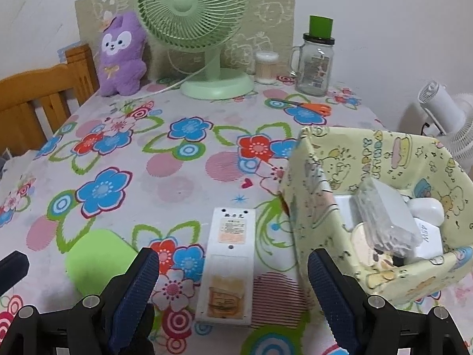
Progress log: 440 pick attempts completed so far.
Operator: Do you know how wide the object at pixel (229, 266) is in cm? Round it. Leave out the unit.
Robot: 4
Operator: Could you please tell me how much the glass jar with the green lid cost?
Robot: I'm sorry, but the photo doesn't show what the jar cost.
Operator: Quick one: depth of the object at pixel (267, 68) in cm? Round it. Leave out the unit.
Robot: 53
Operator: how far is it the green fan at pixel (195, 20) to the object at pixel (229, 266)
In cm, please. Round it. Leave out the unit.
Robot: 39
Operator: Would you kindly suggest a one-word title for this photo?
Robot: Tabletop
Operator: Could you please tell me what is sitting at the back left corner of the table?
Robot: A purple plush toy
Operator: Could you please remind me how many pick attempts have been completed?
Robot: 440 pick attempts
